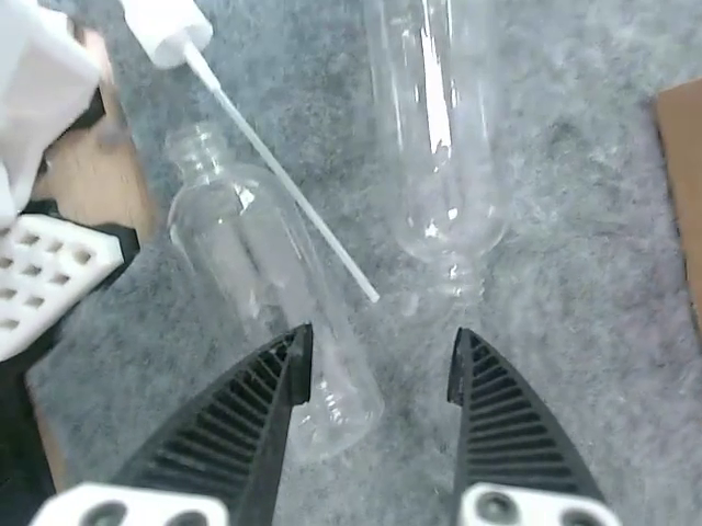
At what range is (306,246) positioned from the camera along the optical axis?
0.191m

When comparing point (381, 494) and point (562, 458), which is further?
point (381, 494)

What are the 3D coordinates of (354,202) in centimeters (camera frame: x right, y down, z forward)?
(-0.3, -2.4, 19.4)

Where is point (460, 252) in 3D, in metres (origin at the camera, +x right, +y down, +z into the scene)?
(0.040, -0.005, 0.200)

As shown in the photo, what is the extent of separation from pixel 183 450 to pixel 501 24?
0.628 ft

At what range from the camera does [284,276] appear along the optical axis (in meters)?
0.189

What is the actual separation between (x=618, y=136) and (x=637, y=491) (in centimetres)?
15.0

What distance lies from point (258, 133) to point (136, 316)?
82 mm

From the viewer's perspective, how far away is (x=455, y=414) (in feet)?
0.656

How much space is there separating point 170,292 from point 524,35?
172mm

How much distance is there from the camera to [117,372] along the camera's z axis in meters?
0.184

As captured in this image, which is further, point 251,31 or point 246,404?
point 251,31

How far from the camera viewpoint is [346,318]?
0.637 feet

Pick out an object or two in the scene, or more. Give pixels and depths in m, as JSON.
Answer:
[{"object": "uncapped bottle", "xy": [263, 285], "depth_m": 0.188}]

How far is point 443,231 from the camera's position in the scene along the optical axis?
199mm

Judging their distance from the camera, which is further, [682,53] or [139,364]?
[682,53]

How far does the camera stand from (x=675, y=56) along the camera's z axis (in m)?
0.209

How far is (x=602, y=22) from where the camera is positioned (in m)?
0.204
